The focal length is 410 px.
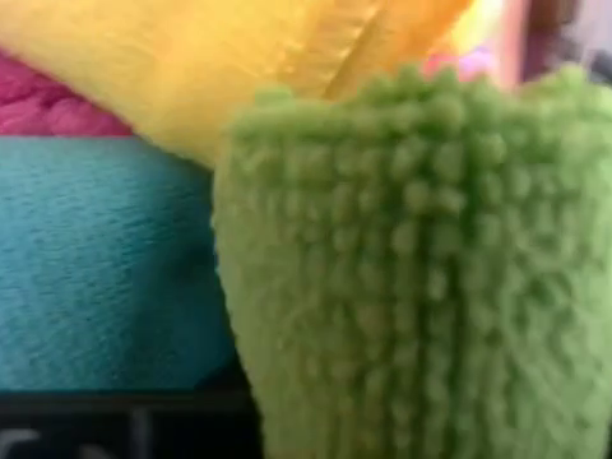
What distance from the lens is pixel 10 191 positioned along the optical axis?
0.07 m

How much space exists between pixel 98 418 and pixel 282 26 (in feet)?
0.20

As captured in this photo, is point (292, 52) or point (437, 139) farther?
point (292, 52)

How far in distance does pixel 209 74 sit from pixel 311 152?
29 mm

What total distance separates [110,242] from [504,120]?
2.40 inches

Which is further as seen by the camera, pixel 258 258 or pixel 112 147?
pixel 112 147

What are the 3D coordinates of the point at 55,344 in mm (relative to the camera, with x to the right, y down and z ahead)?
(-39, 18, 68)

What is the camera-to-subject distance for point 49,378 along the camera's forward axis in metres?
0.07

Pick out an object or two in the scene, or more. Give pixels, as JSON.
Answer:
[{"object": "green towel", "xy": [431, 242]}]

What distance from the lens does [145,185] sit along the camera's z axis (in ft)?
0.24

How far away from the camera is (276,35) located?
0.221ft

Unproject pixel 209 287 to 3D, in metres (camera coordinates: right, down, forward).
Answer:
(-0.019, 0.011, 0.083)

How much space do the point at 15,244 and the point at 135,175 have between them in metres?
0.02

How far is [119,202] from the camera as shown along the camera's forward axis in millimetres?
71

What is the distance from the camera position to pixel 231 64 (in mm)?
68

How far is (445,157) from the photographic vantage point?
0.147 feet

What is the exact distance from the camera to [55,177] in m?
0.07
